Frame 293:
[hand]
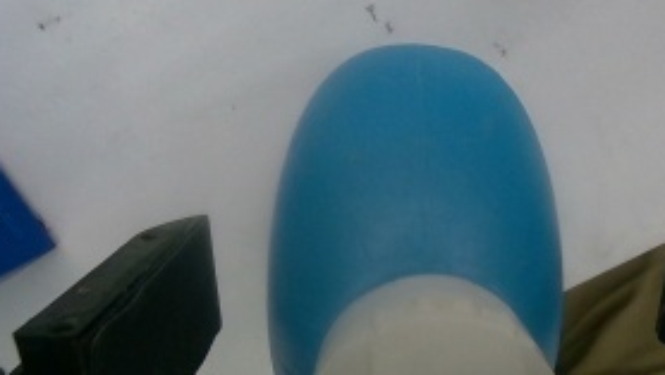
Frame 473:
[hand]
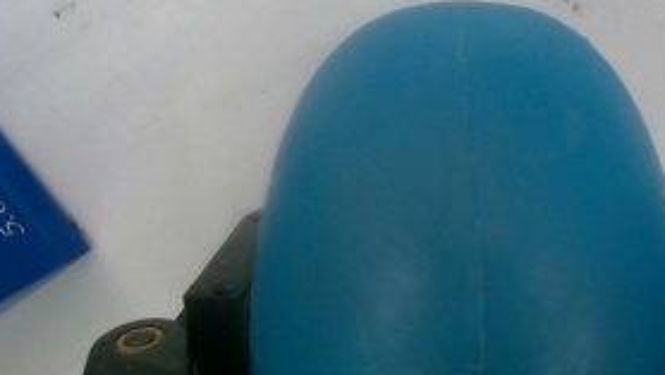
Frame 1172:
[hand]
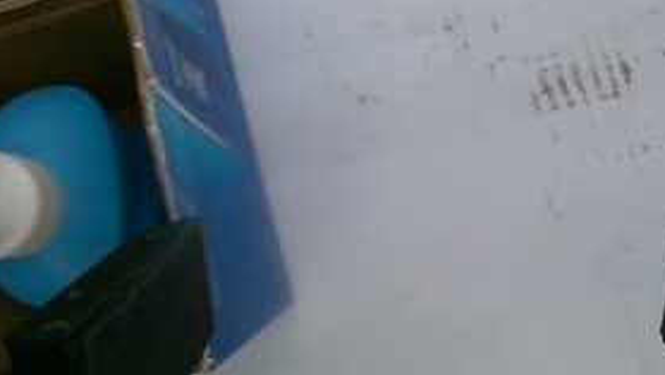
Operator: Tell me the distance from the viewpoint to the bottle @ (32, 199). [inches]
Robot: 6.5 in.
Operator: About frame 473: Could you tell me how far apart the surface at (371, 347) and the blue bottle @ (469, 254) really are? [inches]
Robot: 0.6 in.
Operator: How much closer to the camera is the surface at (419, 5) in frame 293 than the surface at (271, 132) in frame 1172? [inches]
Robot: 5.0 in.
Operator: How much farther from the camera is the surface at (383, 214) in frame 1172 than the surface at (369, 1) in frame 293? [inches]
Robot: 4.6 in.
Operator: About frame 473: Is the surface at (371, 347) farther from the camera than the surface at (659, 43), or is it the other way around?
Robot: The surface at (659, 43).
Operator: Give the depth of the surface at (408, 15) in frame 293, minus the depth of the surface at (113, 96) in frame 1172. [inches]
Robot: -3.9 in.
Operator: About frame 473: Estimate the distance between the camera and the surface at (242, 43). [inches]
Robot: 8.3 in.
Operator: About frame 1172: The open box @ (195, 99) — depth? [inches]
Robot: 9.7 in.
